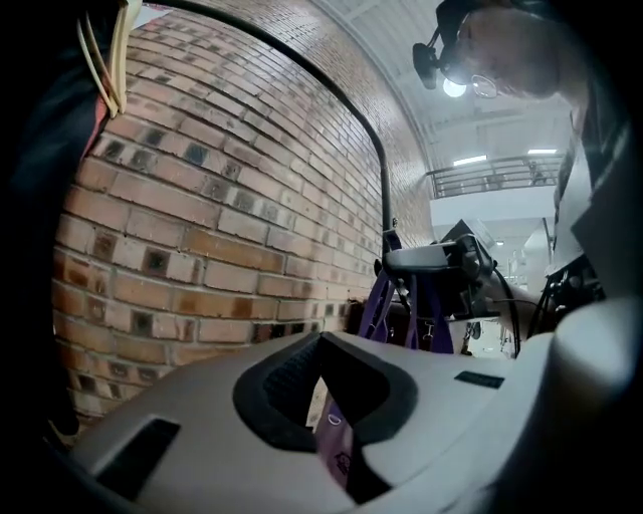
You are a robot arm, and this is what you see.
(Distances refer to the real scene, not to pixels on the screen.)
[request] For the log: distance between pixel (335,265) and pixel (443,264)? Reply in plain English.
[reply] Around 425 millimeters, point to point.
[request] Which one is farther, camera-wise: pixel (335,265) or pixel (211,257)? Reply in plain English.
[reply] Pixel (335,265) is further.
[request] What's the range from the camera to pixel (386,205)? Reply in plain English.
[reply] About 363 millimeters from the camera.
